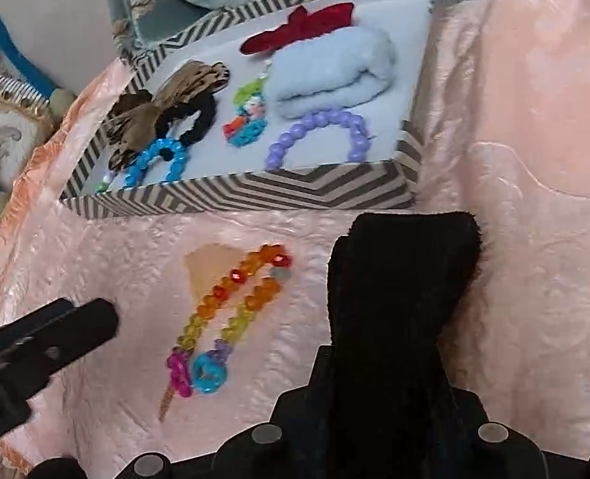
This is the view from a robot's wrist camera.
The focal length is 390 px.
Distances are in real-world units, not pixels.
A straight line from point (277, 180) to point (62, 167) would be 457 mm long.
Point (379, 186) and point (495, 398) sit about 101 mm from each other.
Looking through the camera, point (495, 398) is about 104 mm away.
The distance of point (487, 439) from point (575, 36) is about 251 mm.
The camera depth at point (62, 167) is 490 mm.
Point (379, 186) lies at roughly 168 mm from the camera.
The camera is separated from point (575, 36) by 180 mm.
The distance from the camera to point (487, 439) is 65 mm.
